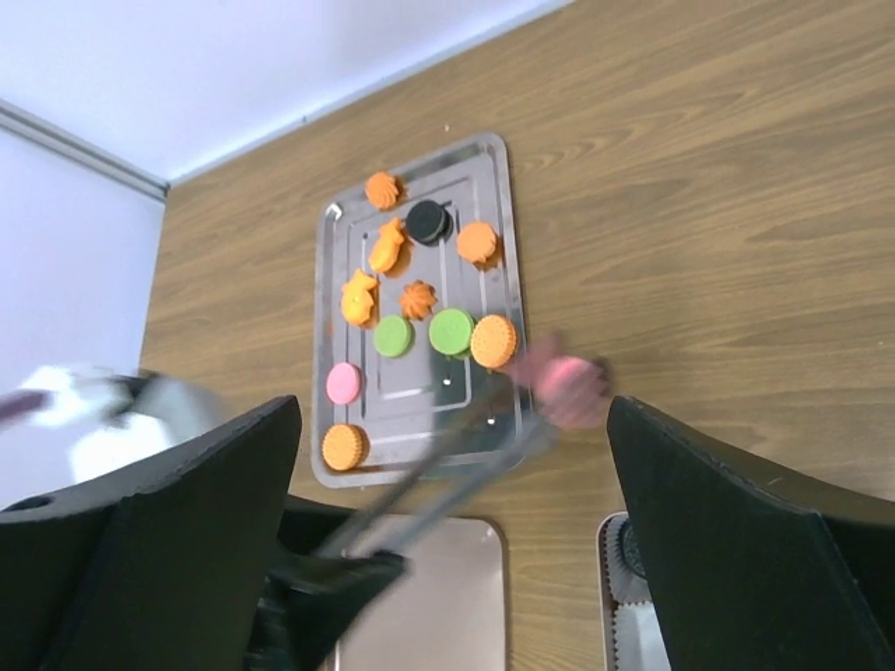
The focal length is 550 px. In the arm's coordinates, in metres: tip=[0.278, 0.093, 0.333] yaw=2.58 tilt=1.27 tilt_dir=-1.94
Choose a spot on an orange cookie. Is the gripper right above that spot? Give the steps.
Orange cookie: at (477, 241)
Spot straight below the gripper: (678, 476)
Error right in the picture ≈ -0.153 m
Error up in the picture ≈ 0.229 m
Picture right, in the arm's axes = (cos(yaw), sin(yaw)) = (cos(2.58), sin(2.58)) = (-0.846, 0.533)
Picture up, in the arm's axes = (-sin(yaw), cos(yaw)) = (-0.533, -0.846)
Move = error right × picture right + error up × picture up = -0.153 × (-0.846, 0.533) + 0.229 × (-0.533, -0.846) = (0.007, -0.275) m
Goal = tip + move = (0.278, 0.093) + (0.007, -0.275) = (0.285, -0.182) m
Length of the move = √(0.007² + (-0.275)²) = 0.275 m
Lined up (within 0.02 m)? 0.275 ≥ 0.02, so no
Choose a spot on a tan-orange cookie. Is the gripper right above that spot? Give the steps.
Tan-orange cookie: at (495, 338)
Spot straight below the gripper: (678, 476)
Error right in the picture ≈ -0.137 m
Error up in the picture ≈ 0.125 m
Picture right, in the arm's axes = (cos(yaw), sin(yaw)) = (cos(2.58), sin(2.58)) = (-0.846, 0.533)
Picture up, in the arm's axes = (-sin(yaw), cos(yaw)) = (-0.533, -0.846)
Move = error right × picture right + error up × picture up = -0.137 × (-0.846, 0.533) + 0.125 × (-0.533, -0.846) = (0.049, -0.179) m
Goal = tip + move = (0.278, 0.093) + (0.049, -0.179) = (0.327, -0.086) m
Length of the move = √(0.049² + (-0.179)²) = 0.186 m
Lined up (within 0.02 m)? 0.186 ≥ 0.02, so no
